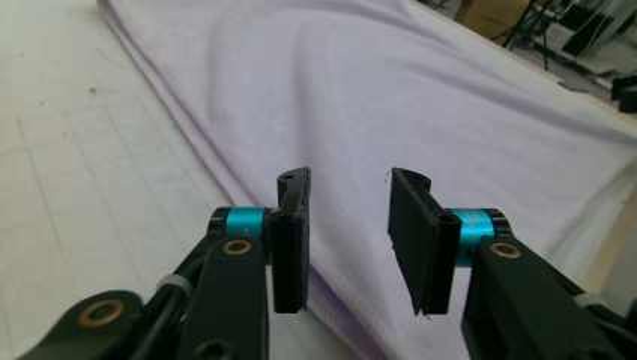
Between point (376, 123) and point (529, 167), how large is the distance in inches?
5.13

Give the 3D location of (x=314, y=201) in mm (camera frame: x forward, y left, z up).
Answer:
(177, 2, -12)

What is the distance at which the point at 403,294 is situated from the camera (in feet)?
0.485

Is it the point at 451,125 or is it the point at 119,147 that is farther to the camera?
the point at 451,125

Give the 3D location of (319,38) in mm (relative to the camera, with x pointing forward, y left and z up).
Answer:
(330, 0, 144)

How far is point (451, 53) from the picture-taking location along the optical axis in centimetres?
39.9

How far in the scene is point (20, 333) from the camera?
109mm

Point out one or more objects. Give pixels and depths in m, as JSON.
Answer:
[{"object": "towel", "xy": [413, 96], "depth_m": 0.297}]

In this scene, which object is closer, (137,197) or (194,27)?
(137,197)

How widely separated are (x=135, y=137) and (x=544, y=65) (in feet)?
10.603

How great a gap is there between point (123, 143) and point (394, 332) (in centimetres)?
16.5

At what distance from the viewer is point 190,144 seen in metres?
0.189

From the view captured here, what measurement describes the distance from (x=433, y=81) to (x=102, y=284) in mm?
319

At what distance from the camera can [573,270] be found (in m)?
0.191

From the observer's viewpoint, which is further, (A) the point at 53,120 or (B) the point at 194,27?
(B) the point at 194,27

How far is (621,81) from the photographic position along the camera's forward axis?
1.056 ft

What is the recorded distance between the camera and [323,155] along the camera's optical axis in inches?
8.03

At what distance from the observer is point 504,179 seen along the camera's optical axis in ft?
0.789
